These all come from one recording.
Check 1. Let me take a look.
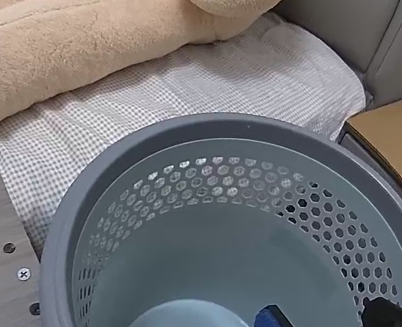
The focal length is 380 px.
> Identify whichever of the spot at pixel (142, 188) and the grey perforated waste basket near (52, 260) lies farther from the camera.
the spot at pixel (142, 188)
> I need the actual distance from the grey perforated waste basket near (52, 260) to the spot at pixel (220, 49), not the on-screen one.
22.6 inches
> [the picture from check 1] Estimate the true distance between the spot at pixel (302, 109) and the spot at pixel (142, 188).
16.3 inches
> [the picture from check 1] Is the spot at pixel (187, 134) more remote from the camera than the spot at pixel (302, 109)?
no
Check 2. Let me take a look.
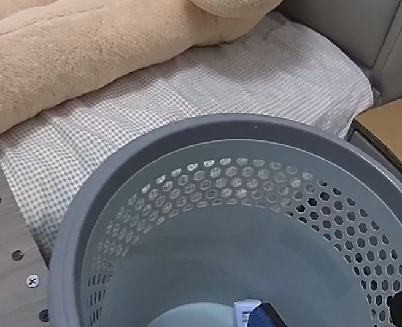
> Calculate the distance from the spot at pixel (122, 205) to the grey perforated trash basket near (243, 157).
4.3 inches
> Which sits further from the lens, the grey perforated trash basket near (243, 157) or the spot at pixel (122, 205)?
the grey perforated trash basket near (243, 157)
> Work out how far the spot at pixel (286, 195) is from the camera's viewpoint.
13.0 inches
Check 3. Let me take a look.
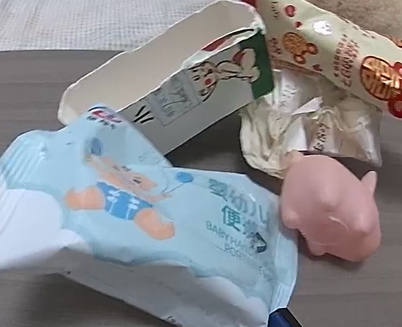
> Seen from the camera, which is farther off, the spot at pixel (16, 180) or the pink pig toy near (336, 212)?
the pink pig toy near (336, 212)
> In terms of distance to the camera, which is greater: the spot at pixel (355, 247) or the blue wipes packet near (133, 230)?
the spot at pixel (355, 247)
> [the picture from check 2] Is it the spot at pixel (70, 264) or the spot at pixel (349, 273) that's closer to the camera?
the spot at pixel (70, 264)
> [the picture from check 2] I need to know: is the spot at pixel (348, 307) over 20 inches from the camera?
no
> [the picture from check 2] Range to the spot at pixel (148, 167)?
10.4 inches
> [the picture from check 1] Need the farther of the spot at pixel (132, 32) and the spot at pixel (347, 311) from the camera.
the spot at pixel (132, 32)
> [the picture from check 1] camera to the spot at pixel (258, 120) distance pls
11.6 inches
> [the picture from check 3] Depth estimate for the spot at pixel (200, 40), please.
5.3 inches
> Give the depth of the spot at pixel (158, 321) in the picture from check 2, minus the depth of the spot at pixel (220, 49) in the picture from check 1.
-10.8 inches
